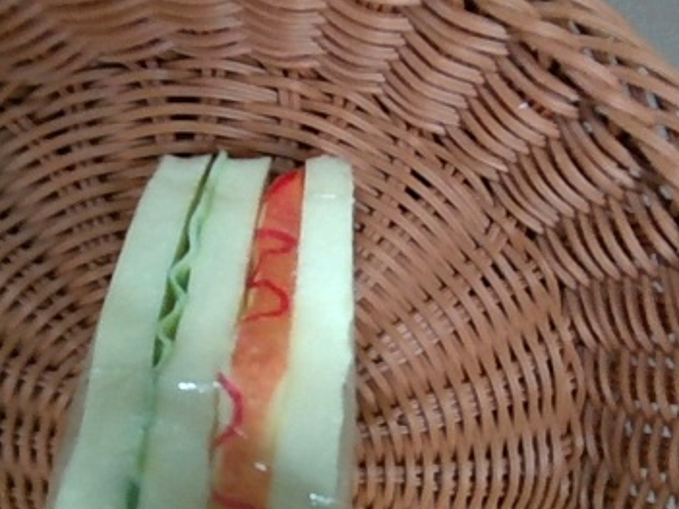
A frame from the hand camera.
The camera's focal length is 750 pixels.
estimated depth of the sandwich at pixel 209,465:
0.13 m
straight-line distance the reddish-brown basket at pixel 596,291 to the sandwich at pixel 209,465:
0.11 m
the reddish-brown basket at pixel 596,291 z-depth:
0.20 m
pixel 610,440 distance from lens:
0.21 m
pixel 55,95 range from camera:
0.19 m
far object pixel 62,271 vs pixel 264,353:
pixel 62,271
pixel 28,297 camera distance:
0.20 m
distance between pixel 287,492 and pixel 28,297:
0.10 m
